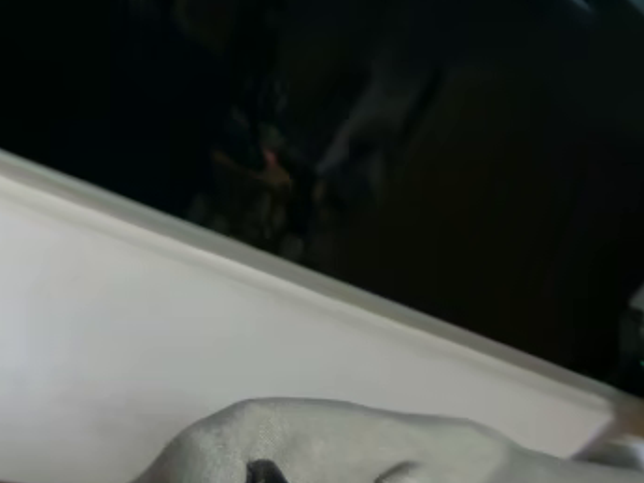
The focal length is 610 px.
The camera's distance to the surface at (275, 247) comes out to 74.2cm.
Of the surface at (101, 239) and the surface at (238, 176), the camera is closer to the surface at (101, 239).
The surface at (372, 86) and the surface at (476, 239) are 28.2cm apart.
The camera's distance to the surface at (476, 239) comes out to 86.6cm.
